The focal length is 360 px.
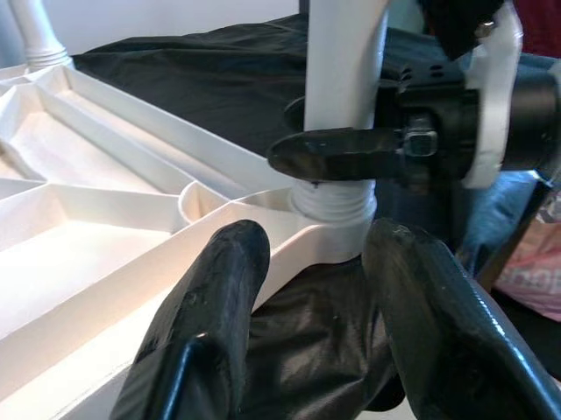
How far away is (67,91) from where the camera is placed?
1.425ft

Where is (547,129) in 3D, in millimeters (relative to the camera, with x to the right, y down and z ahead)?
(117, -36, 157)

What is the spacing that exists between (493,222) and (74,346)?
284 millimetres

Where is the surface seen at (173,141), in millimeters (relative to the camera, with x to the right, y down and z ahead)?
(-95, -58, 303)

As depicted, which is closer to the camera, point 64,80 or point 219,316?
point 219,316

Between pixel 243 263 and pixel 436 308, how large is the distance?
0.039m

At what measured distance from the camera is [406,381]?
7.4 cm

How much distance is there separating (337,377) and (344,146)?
118 mm

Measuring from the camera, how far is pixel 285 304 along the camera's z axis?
21.1 cm

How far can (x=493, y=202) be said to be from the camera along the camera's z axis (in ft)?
0.953

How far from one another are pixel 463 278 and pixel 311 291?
157 mm

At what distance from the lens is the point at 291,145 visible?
0.181m

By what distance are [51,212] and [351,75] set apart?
210mm

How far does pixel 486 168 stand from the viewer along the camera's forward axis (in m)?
0.167

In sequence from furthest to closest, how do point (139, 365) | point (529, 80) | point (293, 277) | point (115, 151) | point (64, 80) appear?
point (64, 80)
point (115, 151)
point (293, 277)
point (529, 80)
point (139, 365)

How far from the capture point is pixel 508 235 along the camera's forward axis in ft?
0.883

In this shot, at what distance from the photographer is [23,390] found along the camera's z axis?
0.141 meters

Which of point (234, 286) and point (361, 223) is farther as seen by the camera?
point (361, 223)

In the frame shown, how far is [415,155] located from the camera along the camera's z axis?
167mm

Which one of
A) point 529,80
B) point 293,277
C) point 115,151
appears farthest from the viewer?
point 115,151

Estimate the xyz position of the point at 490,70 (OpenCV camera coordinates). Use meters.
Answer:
(0.088, -0.059, 0.150)

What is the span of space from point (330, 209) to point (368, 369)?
0.291 feet
